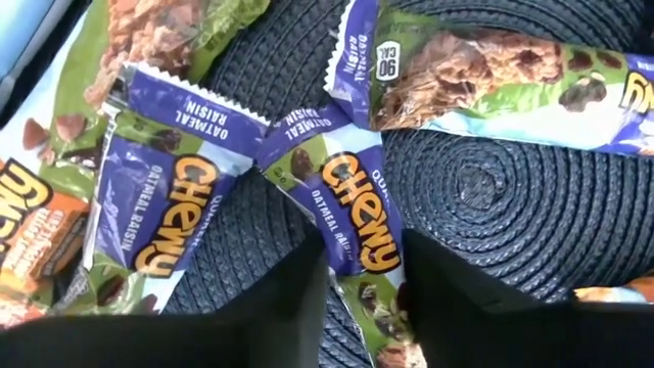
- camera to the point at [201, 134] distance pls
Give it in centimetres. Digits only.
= 9.2
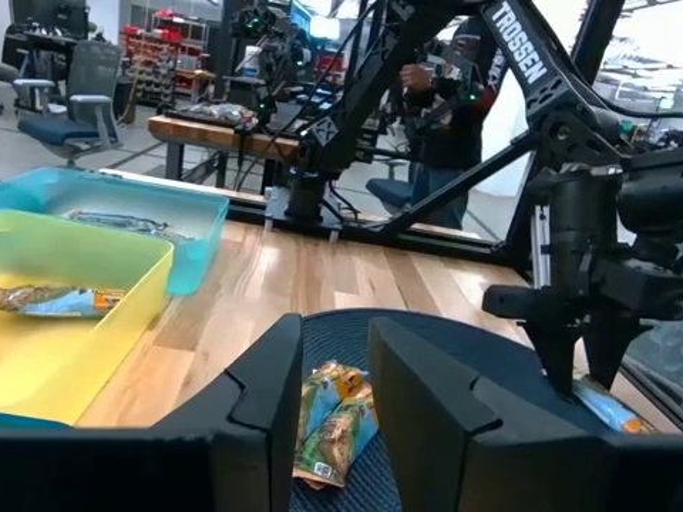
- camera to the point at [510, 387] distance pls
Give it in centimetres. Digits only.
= 46.6
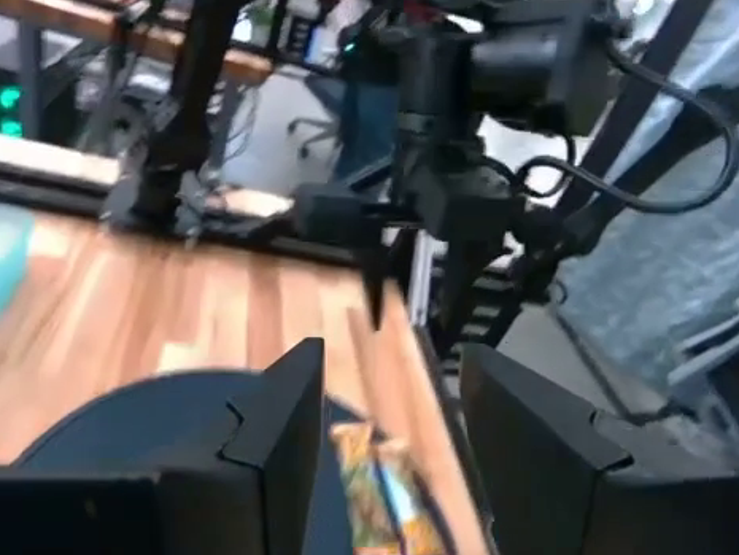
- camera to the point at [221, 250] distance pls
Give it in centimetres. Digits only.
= 74.7
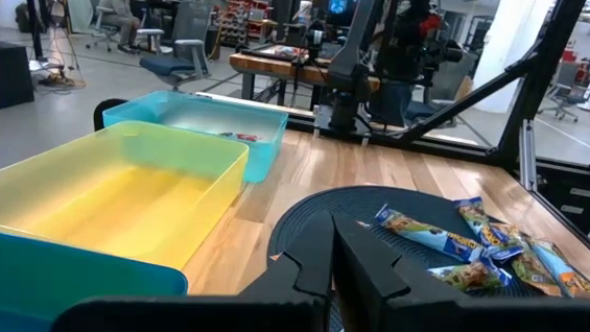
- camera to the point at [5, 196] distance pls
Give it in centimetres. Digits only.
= 32.5
